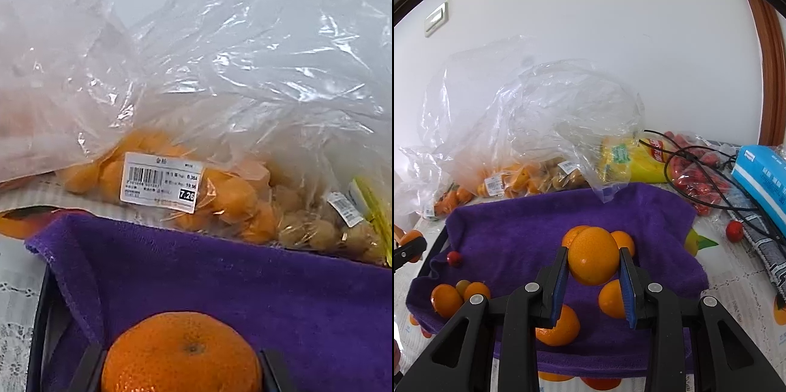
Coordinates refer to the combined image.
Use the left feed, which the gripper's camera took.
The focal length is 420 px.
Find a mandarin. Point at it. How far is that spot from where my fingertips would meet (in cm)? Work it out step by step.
Where the fingertips would meet: pixel (181, 361), depth ≈ 13.1 cm
Mandarin: pixel (181, 388), depth ≈ 9.3 cm
Forward = object depth − fingertip depth = 9.3 − 13.1 = -3.8 cm
Right of the fingertips ≈ 0.0 cm
Down from the fingertips ≈ -0.3 cm
Total distance = √(forward² + right² + down²) = √((-3.8)² + 0.0² + (-0.3)²) = 3.8 cm
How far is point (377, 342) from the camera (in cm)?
27.1
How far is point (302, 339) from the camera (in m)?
0.250
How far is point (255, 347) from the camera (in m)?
0.234
